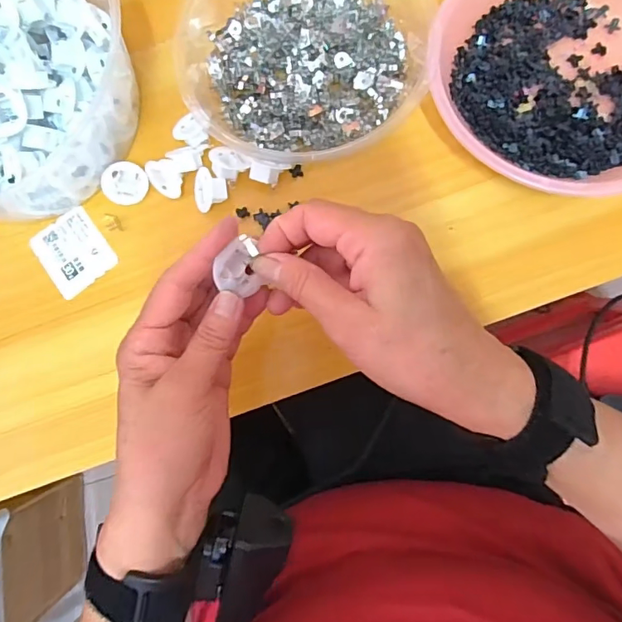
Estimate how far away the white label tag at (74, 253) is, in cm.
37.5
